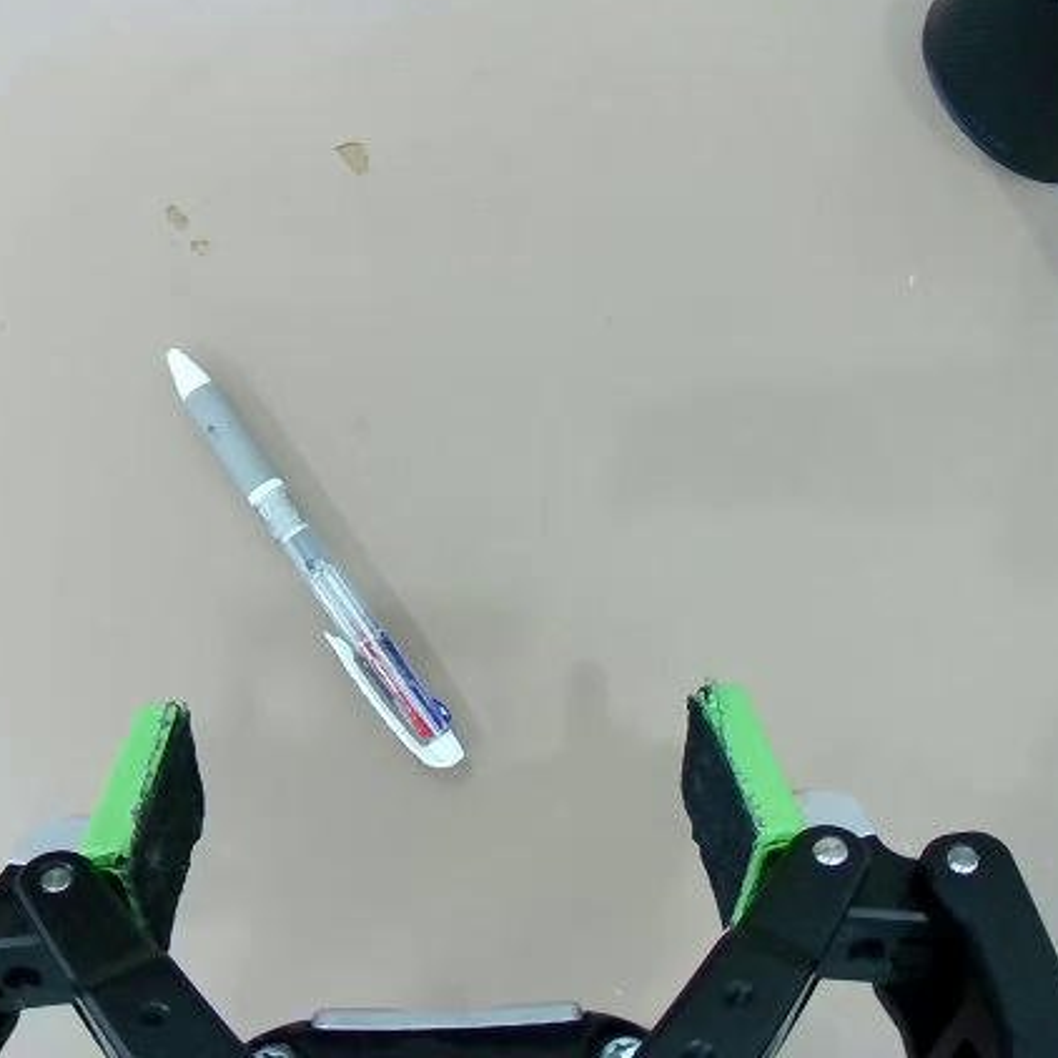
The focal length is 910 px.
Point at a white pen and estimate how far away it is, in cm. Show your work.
Location: (314, 570)
Opposite edges: (165, 363), (451, 766)
Size in the image = √((451 − 165)² + (766 − 363)²) = 494 px
Real size ≈ 14.1 cm
Distance = focal length × real size / size in the image = 910 × 14.1 / 494 = 26.0 cm
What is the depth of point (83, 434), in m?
0.265
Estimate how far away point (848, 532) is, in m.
0.231
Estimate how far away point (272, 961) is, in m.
0.240
